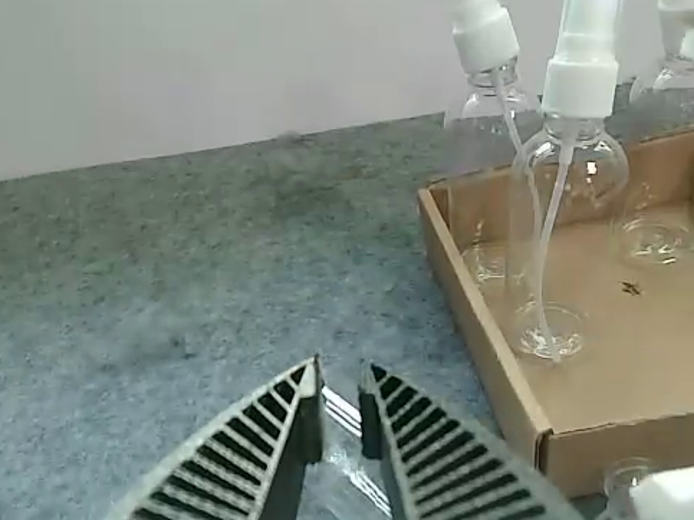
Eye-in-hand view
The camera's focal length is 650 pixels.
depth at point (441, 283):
0.308 m
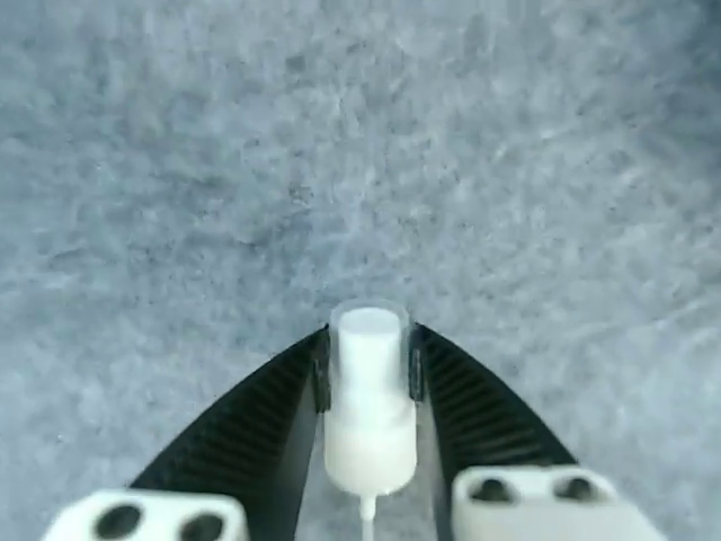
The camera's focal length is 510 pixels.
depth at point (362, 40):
0.098 m
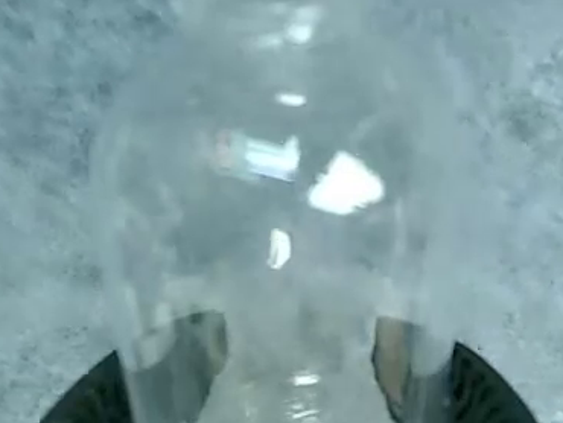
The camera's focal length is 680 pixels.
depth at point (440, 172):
0.130 m
